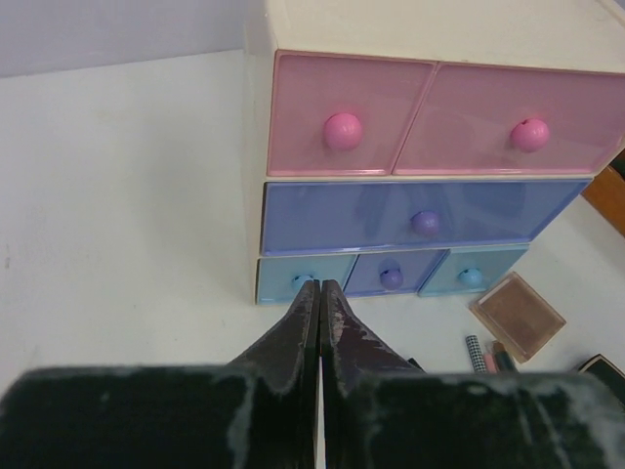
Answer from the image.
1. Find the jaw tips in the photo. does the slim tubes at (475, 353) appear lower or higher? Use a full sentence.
In the photo, the slim tubes at (475, 353) appears lower than the jaw tips.
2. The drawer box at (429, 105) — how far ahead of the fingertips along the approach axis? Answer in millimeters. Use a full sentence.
For the fingertips to be even with the drawer box at (429, 105), the arm must advance 108 millimeters.
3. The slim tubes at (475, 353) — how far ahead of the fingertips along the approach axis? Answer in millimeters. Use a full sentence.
For the fingertips to be even with the slim tubes at (475, 353), the arm must advance 74 millimeters.
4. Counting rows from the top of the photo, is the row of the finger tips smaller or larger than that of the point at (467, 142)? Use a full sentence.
The row number is larger for the finger tips.
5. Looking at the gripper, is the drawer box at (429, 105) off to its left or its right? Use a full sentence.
Horizontally, the drawer box at (429, 105) is offset from the gripper to the right.
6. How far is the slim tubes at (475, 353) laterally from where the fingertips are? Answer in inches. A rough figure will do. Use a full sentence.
Relative to the jaws, the side-to-side position of the slim tubes at (475, 353) is 5 inches right.
